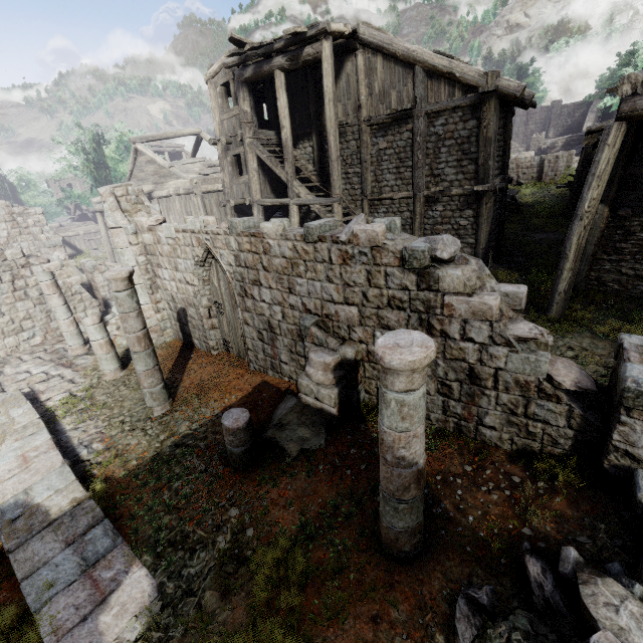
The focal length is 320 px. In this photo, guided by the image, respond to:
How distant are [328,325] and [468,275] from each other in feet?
10.5

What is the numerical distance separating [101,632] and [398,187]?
48.3ft

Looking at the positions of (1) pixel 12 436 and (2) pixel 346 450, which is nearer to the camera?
(2) pixel 346 450

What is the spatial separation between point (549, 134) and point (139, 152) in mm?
55792

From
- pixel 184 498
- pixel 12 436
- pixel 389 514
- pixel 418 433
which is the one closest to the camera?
pixel 418 433

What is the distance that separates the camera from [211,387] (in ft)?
30.3

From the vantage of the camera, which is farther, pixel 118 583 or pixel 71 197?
pixel 71 197

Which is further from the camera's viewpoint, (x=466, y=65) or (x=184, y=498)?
(x=466, y=65)

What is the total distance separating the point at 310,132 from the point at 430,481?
1504 cm

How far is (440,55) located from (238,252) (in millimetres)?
10110

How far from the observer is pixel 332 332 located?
23.6 feet

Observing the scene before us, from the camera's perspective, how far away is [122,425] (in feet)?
27.3

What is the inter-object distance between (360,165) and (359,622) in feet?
48.3

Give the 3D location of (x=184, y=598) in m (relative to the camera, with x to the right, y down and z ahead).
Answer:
(-1.93, 3.90, 4.53)

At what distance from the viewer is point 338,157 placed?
12.4m

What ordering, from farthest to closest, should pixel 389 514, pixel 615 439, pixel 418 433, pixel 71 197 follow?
pixel 71 197 → pixel 615 439 → pixel 389 514 → pixel 418 433

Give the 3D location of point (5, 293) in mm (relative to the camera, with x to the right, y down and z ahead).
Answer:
(-12746, -1115, 12969)

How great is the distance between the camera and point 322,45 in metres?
11.1

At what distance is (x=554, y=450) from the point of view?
17.2 feet

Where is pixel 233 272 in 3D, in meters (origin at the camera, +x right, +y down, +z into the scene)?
(-2.37, -1.31, 8.66)

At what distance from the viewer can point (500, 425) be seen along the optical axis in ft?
18.4

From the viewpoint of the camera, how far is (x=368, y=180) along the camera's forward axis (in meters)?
14.0

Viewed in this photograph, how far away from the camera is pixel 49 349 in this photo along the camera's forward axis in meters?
13.5
